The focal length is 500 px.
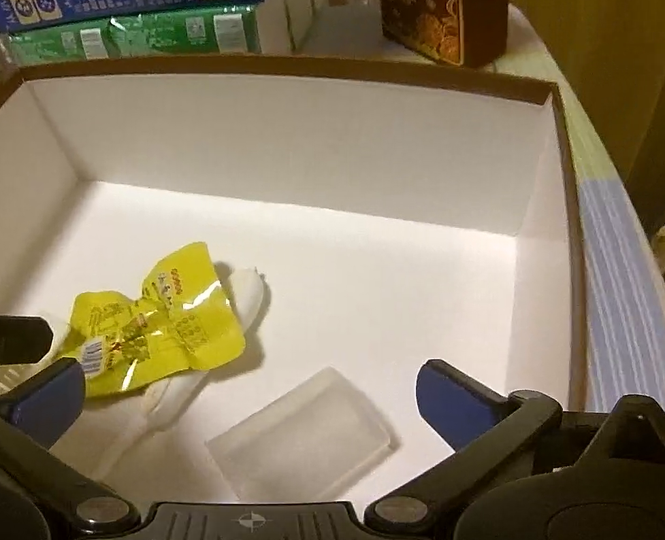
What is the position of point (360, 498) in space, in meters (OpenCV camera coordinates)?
(0.017, 0.111, 0.232)

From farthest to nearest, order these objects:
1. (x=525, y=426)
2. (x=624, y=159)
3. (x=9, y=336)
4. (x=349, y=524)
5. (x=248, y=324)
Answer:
1. (x=624, y=159)
2. (x=248, y=324)
3. (x=9, y=336)
4. (x=525, y=426)
5. (x=349, y=524)

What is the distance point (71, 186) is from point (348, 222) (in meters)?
0.226

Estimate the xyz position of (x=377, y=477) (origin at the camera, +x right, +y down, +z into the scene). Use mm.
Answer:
(25, 103, 238)

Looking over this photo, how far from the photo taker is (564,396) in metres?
0.149

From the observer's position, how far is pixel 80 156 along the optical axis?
0.352m

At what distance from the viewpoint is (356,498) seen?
23.2cm

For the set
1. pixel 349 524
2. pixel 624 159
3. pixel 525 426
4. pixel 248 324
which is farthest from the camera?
pixel 624 159

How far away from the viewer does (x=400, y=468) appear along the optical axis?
240 millimetres

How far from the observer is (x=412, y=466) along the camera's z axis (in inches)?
9.44

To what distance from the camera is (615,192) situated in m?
0.329

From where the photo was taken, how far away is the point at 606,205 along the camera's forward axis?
0.324 metres

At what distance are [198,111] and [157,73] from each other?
0.034 metres

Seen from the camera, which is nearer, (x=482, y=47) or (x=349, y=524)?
(x=349, y=524)

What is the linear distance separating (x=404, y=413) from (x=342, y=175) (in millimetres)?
143

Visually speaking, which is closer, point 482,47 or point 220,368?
point 220,368

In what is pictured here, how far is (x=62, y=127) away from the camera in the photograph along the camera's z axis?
1.076 feet

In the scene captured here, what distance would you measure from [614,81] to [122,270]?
65.0 centimetres

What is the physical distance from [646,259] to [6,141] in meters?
0.444

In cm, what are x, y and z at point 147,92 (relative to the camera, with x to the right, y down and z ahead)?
(-11.1, -10.9, 28.4)

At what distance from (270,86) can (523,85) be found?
0.437 ft

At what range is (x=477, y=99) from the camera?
0.237 meters

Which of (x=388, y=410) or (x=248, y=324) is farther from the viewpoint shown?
(x=248, y=324)
